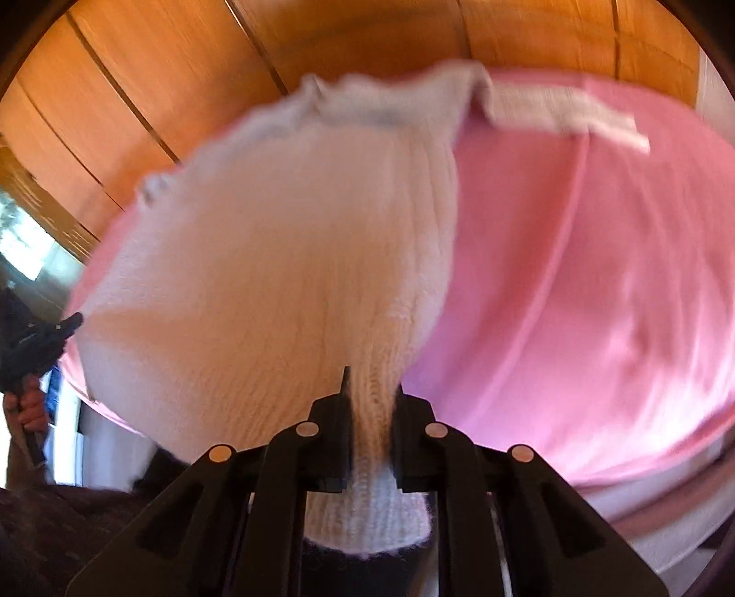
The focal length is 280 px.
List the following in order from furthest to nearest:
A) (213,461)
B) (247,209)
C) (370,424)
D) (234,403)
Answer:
(247,209) > (234,403) > (370,424) > (213,461)

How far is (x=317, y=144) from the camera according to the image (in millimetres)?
262

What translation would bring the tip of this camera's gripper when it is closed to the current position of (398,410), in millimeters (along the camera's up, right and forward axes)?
(3, 9, -41)

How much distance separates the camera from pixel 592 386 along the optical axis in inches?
4.45

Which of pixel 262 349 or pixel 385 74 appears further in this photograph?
pixel 385 74

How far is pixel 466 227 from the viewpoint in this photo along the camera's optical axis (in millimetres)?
171

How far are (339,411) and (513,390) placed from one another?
9.2 cm

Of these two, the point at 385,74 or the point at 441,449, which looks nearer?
the point at 441,449

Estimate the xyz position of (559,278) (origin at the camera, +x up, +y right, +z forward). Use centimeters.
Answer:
(1.7, 11.3, 13.7)

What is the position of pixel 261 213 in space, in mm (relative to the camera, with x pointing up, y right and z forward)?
(82, -92, 227)

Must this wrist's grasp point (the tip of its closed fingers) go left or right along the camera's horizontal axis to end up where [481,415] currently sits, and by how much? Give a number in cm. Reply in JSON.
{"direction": "right", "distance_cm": 5.6}

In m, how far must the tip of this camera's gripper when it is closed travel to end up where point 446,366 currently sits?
0.042

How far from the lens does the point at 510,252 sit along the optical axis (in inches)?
5.97

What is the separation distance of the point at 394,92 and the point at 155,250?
331 mm

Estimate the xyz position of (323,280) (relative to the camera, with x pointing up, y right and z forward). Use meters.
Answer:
(0.016, -0.026, 0.168)

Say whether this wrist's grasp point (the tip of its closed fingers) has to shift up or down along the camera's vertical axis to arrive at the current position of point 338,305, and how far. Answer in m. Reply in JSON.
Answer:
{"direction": "up", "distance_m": 0.038}

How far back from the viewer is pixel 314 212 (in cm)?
20.5

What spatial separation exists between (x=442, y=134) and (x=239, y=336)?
244mm

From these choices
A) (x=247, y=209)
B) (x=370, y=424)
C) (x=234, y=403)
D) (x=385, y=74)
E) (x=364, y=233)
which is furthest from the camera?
(x=385, y=74)

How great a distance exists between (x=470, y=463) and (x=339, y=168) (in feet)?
0.774

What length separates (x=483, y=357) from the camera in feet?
0.440

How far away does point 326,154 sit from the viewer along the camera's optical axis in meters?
0.246

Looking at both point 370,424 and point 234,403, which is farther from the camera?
point 234,403

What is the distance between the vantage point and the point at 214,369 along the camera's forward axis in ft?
0.533

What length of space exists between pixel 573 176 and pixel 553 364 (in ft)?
0.503

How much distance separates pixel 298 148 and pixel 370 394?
27.7 cm

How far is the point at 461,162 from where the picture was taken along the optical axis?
0.668ft
